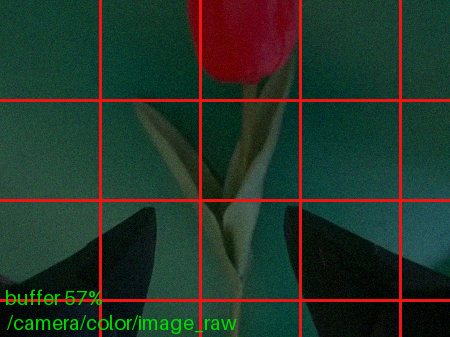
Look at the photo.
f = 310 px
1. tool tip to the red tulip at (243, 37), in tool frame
Right: 0.2 cm, up: 5.9 cm, back: 0.9 cm.
